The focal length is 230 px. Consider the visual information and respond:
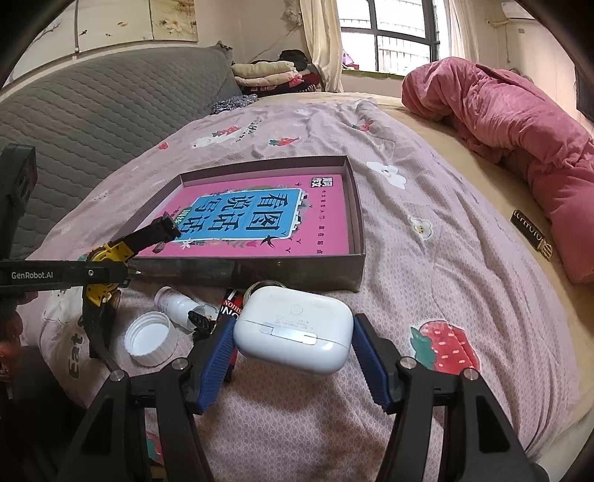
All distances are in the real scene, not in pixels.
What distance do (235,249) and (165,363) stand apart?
5.14 inches

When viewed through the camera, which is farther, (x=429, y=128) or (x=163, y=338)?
(x=429, y=128)

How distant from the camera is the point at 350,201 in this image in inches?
9.99

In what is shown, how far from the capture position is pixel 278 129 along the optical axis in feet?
1.84

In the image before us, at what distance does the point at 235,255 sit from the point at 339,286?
0.347 feet

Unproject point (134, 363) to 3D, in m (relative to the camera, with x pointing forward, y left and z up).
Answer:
(0.151, 0.143, -0.093)

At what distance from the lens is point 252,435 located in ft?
0.37

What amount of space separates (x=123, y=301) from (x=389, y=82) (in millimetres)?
3093

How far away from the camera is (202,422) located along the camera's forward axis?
11.8 centimetres

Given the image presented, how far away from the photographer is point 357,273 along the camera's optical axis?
16.7 cm

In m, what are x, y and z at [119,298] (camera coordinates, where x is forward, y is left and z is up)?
(0.204, 0.204, -0.045)

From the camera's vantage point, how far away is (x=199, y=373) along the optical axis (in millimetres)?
71

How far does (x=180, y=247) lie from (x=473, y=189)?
46.5cm

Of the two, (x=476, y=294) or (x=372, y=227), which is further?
(x=372, y=227)

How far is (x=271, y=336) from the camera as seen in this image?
0.10 m

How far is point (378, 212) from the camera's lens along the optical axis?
26.1 cm

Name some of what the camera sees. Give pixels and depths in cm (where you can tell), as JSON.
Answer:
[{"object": "small white bottle", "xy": [178, 304], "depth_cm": 17.3}, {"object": "pink duvet", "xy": [520, 130]}, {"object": "box", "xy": [356, 223]}, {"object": "tape measure", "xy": [108, 256], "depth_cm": 14.8}, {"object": "white earbud case", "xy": [293, 330], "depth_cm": 10.2}]

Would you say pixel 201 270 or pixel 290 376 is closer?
pixel 290 376
